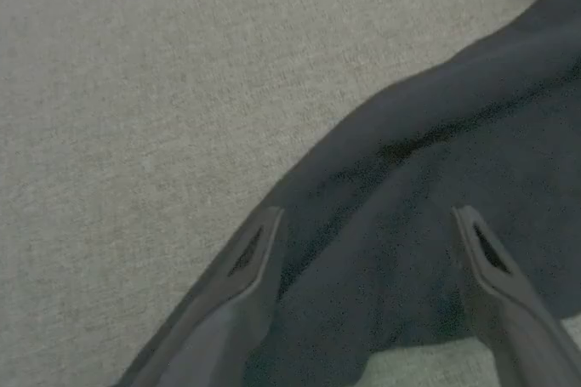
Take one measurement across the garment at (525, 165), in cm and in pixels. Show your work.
Actual size ≈ 10.1 cm
Opposite edges: (479, 41), (579, 309)
Size in the image = √((579 - 479)² + (309 - 41)²) = 286 px
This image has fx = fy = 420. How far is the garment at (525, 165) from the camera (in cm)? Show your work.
Depth = focal length · actual size / size in the image = 420 · 10.1 / 286 = 14.8 cm
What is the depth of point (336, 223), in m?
0.141
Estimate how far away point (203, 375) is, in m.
0.063
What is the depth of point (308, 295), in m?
0.130
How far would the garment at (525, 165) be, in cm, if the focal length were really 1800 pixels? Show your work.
Depth = focal length · actual size / size in the image = 1800 · 10.1 / 286 = 63.6 cm
